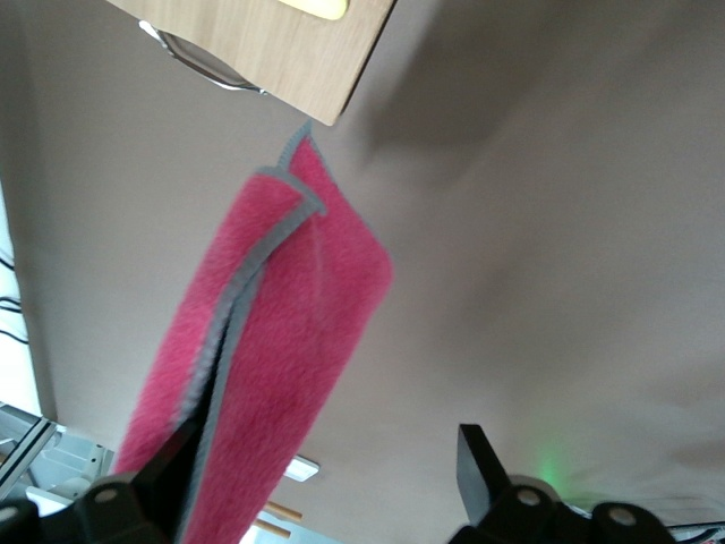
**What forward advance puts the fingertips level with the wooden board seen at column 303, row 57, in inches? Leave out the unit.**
7.8

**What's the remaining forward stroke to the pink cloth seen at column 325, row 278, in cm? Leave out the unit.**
2.6

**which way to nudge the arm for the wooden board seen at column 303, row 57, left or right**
left

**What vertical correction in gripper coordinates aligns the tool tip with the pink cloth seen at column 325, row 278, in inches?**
2.2 up

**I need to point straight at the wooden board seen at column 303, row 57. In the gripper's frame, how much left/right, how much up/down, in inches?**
1.4 left, then 8.1 up

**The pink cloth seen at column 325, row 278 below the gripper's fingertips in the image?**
No.

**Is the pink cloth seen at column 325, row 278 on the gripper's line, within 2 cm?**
No.

